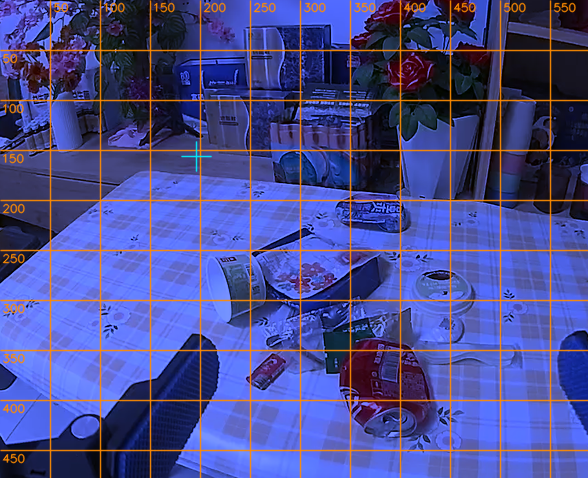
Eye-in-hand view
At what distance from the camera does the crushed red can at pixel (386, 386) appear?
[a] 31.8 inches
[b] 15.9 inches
b
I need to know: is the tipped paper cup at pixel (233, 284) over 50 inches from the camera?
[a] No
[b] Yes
a
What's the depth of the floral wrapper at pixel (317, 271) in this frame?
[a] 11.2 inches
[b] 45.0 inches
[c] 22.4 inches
c
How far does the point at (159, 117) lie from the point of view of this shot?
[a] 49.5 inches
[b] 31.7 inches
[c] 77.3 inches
a
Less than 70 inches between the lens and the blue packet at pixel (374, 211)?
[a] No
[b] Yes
b
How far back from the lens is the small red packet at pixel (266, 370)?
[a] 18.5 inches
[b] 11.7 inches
a
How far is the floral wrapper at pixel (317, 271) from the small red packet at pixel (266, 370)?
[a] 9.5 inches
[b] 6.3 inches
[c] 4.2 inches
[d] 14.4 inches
b
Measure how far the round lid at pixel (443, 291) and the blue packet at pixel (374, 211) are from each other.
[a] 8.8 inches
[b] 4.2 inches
a
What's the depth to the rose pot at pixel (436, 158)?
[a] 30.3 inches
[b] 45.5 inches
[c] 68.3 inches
a
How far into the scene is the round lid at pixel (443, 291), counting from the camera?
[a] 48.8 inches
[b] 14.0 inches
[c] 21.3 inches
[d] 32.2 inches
c
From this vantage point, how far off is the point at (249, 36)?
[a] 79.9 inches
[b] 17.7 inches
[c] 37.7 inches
c
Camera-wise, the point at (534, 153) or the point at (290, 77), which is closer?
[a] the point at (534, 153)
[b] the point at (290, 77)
a
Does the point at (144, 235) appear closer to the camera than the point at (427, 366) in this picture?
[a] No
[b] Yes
a
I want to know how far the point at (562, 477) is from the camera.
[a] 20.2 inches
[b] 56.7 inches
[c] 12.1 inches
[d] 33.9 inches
c
